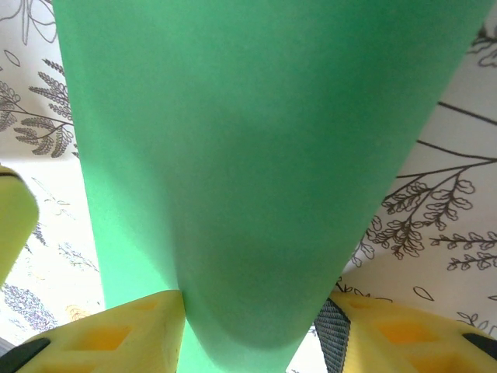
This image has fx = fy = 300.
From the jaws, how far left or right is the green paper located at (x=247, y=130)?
Left by 0.002 m.
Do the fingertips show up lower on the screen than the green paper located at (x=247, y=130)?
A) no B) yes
B)
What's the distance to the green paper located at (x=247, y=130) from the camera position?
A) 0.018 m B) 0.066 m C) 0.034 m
B)
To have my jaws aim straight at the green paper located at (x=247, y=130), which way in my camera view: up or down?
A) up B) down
A)
